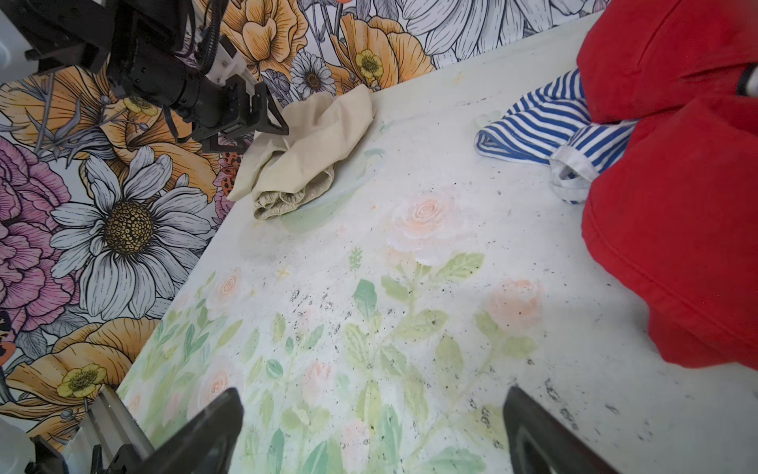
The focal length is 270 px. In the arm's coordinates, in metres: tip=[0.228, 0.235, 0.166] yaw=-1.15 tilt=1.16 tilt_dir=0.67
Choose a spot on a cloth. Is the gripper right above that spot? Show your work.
Cloth: pixel (669, 224)
Spot straight below the gripper: (470, 430)
Error right in the image: about 0.136 m
Error up in the image: about 0.074 m
Image right, in the arm's axes = (cos(yaw), sin(yaw)) = (cos(-1.15), sin(-1.15)) = (0.408, -0.913)
Image up, in the arm's axes = (-sin(yaw), cos(yaw)) = (0.913, 0.408)
Move = error right * image right + error up * image up = 0.136 * (0.408, -0.913) + 0.074 * (0.913, 0.408) = (0.123, -0.094) m
Target = tip + move = (0.228, 0.235) + (0.123, -0.094) = (0.351, 0.141) m
Length of the move = sqrt(0.123^2 + (-0.094)^2) = 0.155 m
Lined up (within 0.02 m)? 0.155 >= 0.02, so no
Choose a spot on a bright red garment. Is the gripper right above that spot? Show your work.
Bright red garment: pixel (664, 51)
Spot straight below the gripper: (470, 430)
Error right in the image: about 0.195 m
Error up in the image: about 0.196 m
Image right, in the arm's axes = (cos(yaw), sin(yaw)) = (cos(-1.15), sin(-1.15)) = (0.408, -0.913)
Image up, in the arm's axes = (-sin(yaw), cos(yaw)) = (0.913, 0.408)
Move = error right * image right + error up * image up = 0.195 * (0.408, -0.913) + 0.196 * (0.913, 0.408) = (0.259, -0.098) m
Target = tip + move = (0.228, 0.235) + (0.259, -0.098) = (0.487, 0.137) m
Length of the move = sqrt(0.259^2 + (-0.098)^2) = 0.277 m
Lined up (within 0.02 m)? 0.277 >= 0.02, so no
